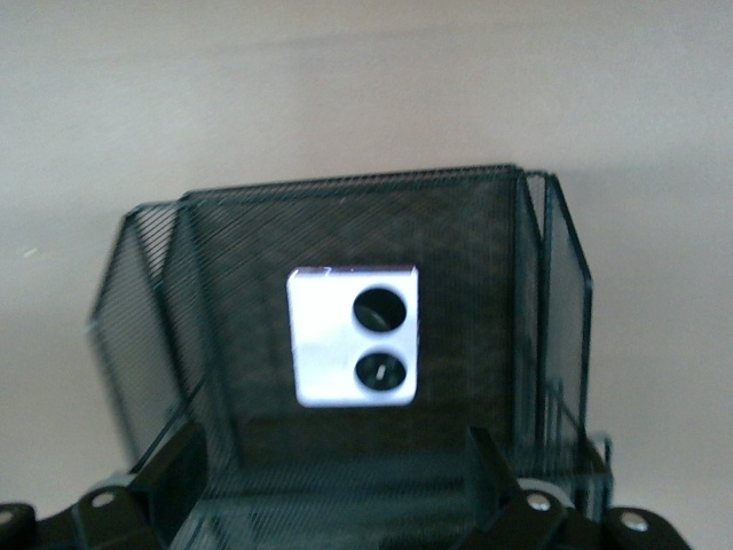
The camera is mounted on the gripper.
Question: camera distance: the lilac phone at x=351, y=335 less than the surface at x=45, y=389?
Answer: Yes.

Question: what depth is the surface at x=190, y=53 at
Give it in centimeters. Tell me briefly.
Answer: About 29.6 cm from the camera.

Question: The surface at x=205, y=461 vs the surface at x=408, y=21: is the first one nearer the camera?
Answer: Yes.

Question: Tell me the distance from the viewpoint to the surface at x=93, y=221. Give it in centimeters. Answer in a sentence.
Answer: The depth is 32.9 cm.

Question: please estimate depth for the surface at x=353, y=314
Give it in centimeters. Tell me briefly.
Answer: Close to 26.0 cm.

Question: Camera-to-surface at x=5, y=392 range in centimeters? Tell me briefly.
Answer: 37.0 cm, roughly.

